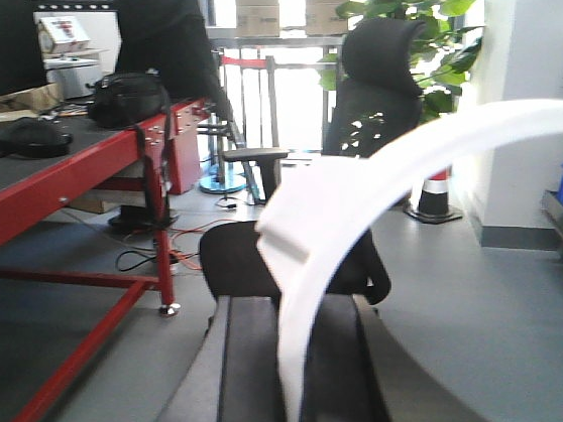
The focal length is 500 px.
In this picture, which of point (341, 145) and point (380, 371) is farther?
point (341, 145)

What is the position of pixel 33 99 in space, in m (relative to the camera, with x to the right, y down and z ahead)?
(-0.851, -0.386, 1.754)

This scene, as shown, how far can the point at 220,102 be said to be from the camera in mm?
2186

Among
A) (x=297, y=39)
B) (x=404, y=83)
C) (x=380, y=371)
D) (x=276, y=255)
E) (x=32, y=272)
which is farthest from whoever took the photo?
(x=297, y=39)

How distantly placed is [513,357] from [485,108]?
1828mm

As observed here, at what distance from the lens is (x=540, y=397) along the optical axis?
4.975 feet

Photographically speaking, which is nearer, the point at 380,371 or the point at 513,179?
the point at 380,371

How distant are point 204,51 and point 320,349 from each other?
196.2 centimetres

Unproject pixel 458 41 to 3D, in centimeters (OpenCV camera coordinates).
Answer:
(97.7, -93.7, 276.6)

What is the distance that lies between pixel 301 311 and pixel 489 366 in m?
1.77

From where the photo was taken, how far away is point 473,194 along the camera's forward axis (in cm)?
255.1

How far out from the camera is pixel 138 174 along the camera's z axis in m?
1.80

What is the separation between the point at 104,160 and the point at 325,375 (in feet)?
4.87

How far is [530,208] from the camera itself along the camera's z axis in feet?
7.39

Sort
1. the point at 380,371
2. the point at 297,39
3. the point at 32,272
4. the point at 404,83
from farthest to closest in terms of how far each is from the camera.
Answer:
the point at 297,39 → the point at 32,272 → the point at 404,83 → the point at 380,371

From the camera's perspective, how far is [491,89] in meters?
2.27

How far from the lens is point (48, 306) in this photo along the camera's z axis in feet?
6.75

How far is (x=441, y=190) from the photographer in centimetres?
263.5

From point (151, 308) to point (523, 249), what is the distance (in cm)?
167.3

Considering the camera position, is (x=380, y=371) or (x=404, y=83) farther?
(x=404, y=83)

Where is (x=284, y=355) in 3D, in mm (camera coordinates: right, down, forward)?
(0, 25, 87)

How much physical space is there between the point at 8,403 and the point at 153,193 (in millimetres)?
773

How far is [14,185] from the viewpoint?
116.2 centimetres
